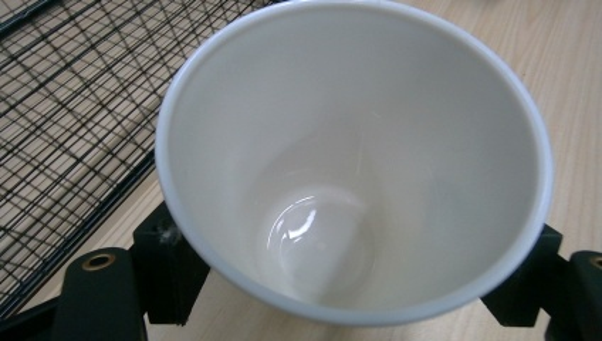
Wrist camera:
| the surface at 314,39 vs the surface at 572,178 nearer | the surface at 314,39 |
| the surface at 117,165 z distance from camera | 19.3 centimetres |
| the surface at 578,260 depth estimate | 6.3 centimetres |
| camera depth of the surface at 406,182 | 9.0 centimetres |
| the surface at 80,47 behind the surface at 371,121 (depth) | 16.5 centimetres |
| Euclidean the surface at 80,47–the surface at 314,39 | 26.9 centimetres |
